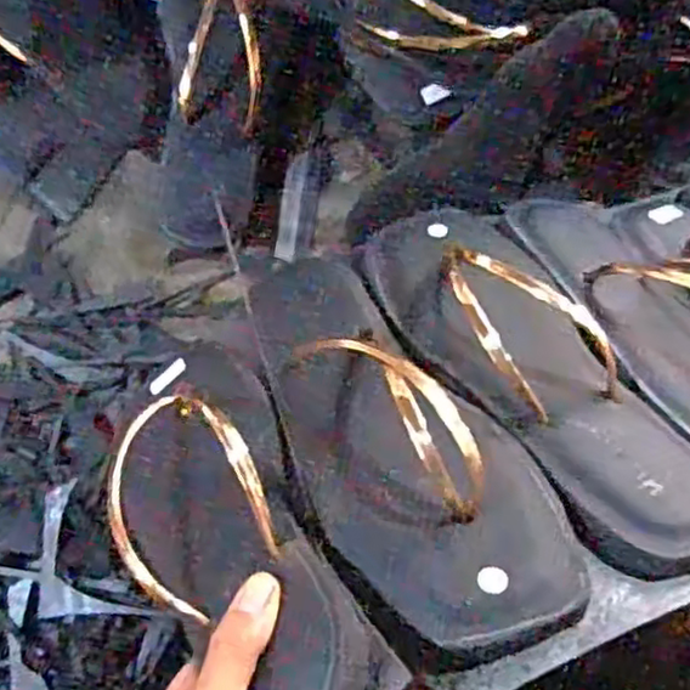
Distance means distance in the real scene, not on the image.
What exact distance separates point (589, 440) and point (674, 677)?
0.120 m

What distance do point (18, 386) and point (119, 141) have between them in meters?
0.199

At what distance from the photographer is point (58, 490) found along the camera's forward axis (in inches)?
21.47

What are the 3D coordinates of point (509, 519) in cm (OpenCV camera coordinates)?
(7.3, 7.7, 37.0)

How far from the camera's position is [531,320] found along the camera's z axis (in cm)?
43.3

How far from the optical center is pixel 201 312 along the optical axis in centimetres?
61.4

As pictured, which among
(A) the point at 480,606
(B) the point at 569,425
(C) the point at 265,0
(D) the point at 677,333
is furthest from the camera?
(C) the point at 265,0

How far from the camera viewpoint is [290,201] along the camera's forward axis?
2.086ft

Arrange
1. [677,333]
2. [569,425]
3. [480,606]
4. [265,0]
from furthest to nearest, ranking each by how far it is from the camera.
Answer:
[265,0]
[677,333]
[569,425]
[480,606]

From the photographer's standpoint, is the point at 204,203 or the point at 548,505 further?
the point at 204,203

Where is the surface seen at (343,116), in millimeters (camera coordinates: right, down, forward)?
(-1, -171, 625)

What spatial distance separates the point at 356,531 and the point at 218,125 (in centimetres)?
36.0

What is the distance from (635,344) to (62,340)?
39.6 centimetres

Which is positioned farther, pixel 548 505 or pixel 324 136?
pixel 324 136

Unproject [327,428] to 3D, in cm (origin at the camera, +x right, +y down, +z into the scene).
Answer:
(-0.9, 4.2, 41.7)

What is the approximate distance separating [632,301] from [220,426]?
264mm

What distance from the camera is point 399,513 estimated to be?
1.232 ft

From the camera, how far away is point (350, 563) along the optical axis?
35.8cm

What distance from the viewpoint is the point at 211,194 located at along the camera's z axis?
0.621 meters

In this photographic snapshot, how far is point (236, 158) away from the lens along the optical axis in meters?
0.622

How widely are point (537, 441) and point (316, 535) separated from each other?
4.48 inches

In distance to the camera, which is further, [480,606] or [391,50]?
[391,50]

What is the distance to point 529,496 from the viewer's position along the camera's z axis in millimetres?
376
